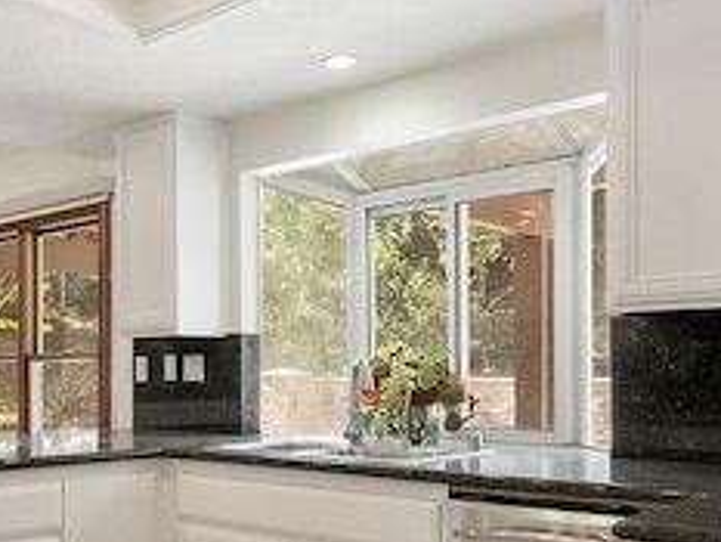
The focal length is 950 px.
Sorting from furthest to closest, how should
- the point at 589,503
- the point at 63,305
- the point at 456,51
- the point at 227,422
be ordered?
the point at 63,305, the point at 227,422, the point at 456,51, the point at 589,503

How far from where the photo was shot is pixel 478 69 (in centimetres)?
331

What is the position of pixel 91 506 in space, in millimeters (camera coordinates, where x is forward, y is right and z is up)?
(2911, -860, -757)

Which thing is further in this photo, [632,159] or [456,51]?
[456,51]

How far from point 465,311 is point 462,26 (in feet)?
3.82

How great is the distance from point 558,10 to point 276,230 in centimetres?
152

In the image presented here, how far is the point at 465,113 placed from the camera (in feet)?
10.9

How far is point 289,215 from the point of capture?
410 cm

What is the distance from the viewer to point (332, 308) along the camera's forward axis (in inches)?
162

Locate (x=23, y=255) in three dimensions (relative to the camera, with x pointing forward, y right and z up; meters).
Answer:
(4.89, -1.81, 0.09)

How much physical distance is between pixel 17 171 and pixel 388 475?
124 inches

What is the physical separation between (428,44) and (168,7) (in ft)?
2.70

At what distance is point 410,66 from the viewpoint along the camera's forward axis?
3369 millimetres

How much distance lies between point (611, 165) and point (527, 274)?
0.97m

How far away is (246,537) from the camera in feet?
9.58

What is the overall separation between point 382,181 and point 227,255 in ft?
2.30

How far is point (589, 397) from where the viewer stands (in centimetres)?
347

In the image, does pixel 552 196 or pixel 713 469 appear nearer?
pixel 713 469

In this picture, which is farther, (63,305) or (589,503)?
(63,305)

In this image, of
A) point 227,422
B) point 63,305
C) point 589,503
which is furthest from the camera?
point 63,305

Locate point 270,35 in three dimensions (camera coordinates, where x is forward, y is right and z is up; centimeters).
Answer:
(297, -29, 71)

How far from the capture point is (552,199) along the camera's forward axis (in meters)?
3.61

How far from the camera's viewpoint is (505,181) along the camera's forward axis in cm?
372
